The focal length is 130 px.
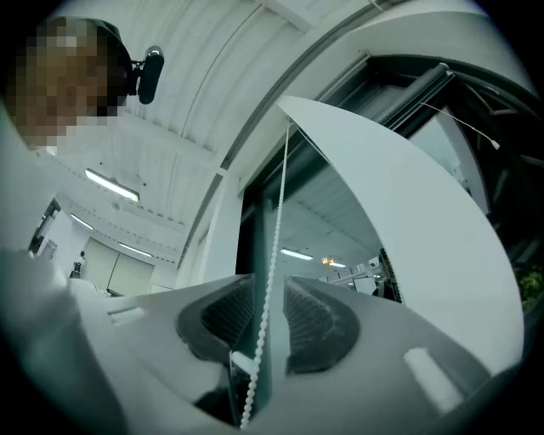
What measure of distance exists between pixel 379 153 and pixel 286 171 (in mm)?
1100

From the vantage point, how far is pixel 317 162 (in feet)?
3.40

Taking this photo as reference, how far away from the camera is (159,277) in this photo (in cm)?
366.7

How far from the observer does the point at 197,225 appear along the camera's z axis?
2090 millimetres

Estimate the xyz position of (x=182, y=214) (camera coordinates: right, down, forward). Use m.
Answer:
(-1.668, 0.016, 2.121)

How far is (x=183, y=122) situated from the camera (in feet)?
3.37

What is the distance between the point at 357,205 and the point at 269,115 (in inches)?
84.42

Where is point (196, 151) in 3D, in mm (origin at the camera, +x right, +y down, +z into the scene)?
(-808, -672, 1196)

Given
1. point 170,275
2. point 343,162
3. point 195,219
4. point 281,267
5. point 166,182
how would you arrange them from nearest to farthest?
point 343,162, point 281,267, point 166,182, point 195,219, point 170,275

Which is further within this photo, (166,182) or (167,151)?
(166,182)

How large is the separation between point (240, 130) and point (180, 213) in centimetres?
193.3

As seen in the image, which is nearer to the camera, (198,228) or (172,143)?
(172,143)

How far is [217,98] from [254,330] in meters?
1.96

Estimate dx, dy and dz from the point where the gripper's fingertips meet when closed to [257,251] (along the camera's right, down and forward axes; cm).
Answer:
(-11.7, 27.6, 96.7)

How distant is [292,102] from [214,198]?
139.4 centimetres

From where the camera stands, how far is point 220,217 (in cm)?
90.9

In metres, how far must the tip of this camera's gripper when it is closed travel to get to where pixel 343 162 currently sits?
0.16

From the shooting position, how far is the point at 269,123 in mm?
915

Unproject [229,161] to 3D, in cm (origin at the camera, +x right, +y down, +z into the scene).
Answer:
(-48.9, -59.8, 138.1)

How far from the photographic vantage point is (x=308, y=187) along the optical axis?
181.6 centimetres

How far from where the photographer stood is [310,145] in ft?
3.18

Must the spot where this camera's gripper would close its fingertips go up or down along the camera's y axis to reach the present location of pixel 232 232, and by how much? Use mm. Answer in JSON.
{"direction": "down", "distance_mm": 83}

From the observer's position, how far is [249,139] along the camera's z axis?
1021 millimetres

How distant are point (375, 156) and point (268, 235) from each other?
1.04 m

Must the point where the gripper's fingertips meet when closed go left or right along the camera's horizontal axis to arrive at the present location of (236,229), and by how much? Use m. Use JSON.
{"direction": "left", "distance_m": 0.255}

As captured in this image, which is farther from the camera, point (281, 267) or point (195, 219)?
point (195, 219)

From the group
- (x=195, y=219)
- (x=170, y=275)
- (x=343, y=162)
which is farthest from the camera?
(x=170, y=275)
